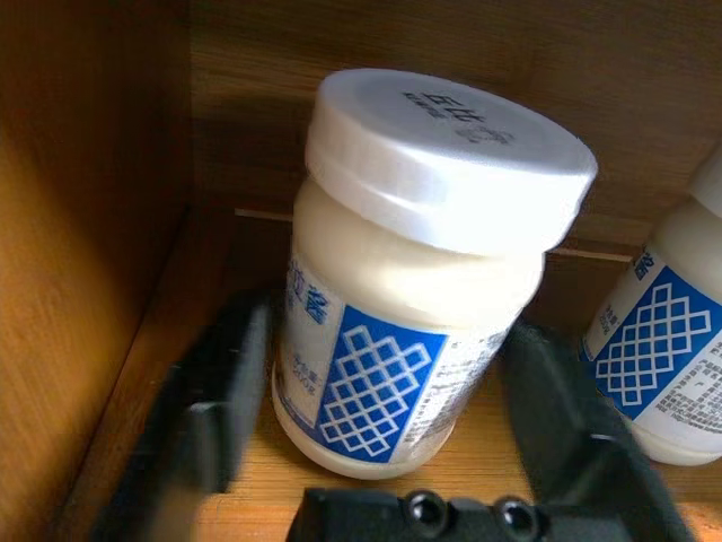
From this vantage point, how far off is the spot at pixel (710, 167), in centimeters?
11.7 cm

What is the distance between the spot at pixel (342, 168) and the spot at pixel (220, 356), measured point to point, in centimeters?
3.7 cm

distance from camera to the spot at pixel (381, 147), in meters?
0.066 m

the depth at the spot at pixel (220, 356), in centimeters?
7.5 cm

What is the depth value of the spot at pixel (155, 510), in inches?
2.5 in

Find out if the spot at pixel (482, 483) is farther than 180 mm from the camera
No

